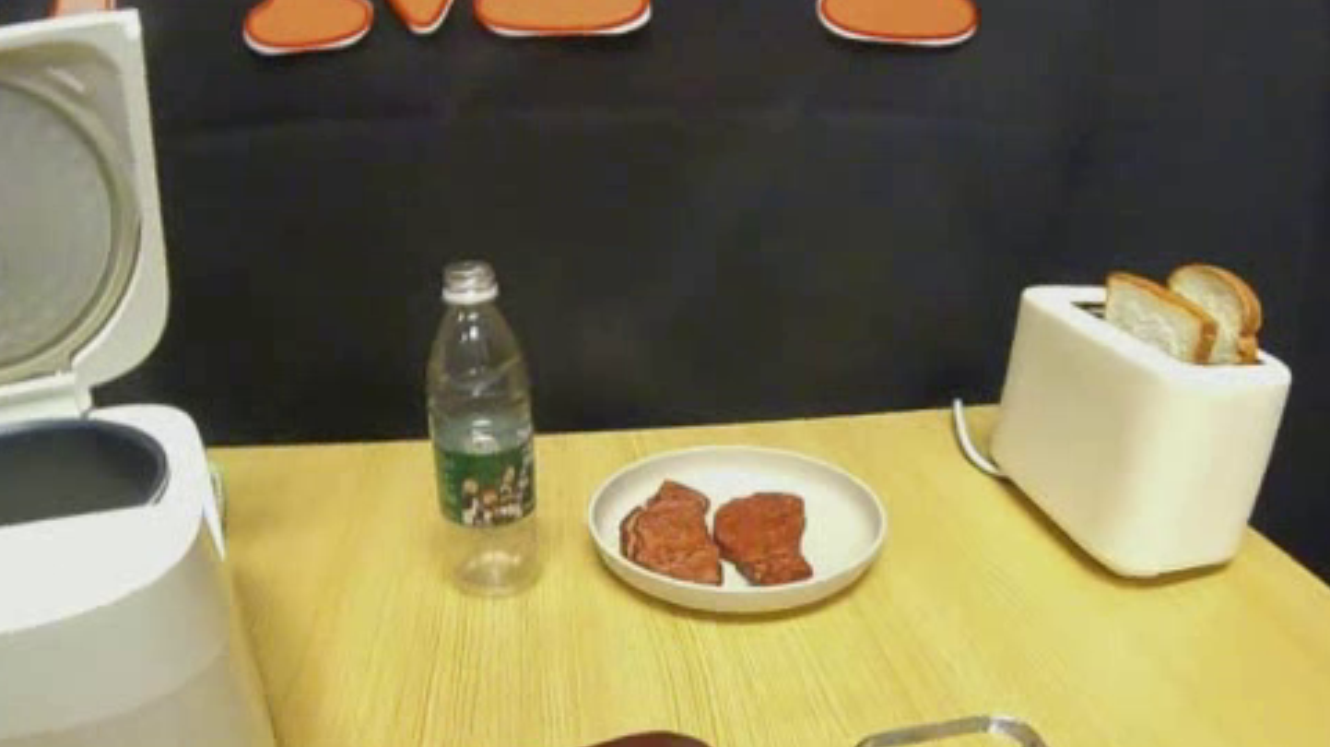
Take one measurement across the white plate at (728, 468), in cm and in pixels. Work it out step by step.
Real span: about 20.0 cm
Edges: (590, 529), (883, 529)
Span in pixels = 883 - 590 = 293 px
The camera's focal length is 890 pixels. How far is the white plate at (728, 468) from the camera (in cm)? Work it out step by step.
Distance from the camera = focal length * real span / span in pixels = 890 * 20.0 / 293 = 60.8 cm
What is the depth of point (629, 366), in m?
0.838
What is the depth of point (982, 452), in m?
0.673
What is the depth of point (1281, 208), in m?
0.744
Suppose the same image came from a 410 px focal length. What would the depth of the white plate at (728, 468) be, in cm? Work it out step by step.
Distance from the camera = focal length * real span / span in pixels = 410 * 20.0 / 293 = 28.0 cm
